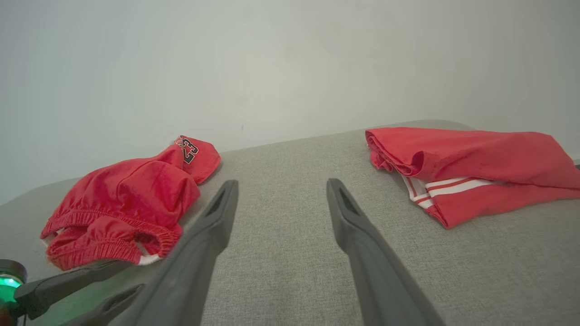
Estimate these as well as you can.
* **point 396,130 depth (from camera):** 34.2 cm
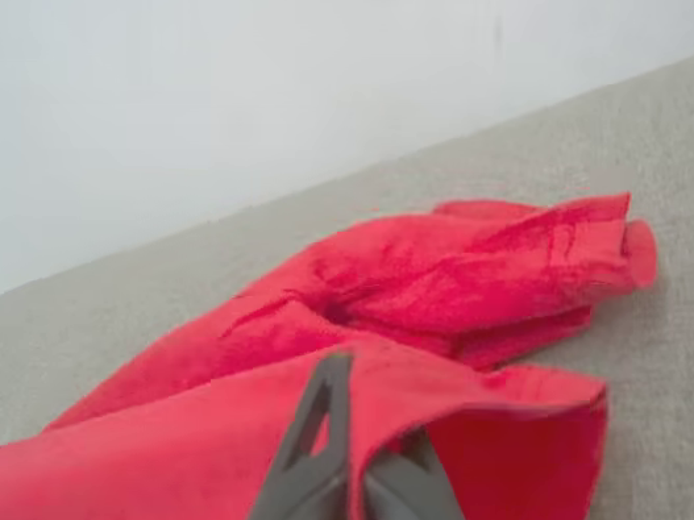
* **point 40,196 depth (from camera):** 70.0 cm
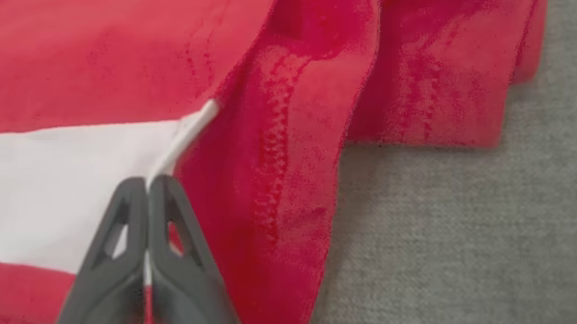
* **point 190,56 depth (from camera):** 12.4 cm
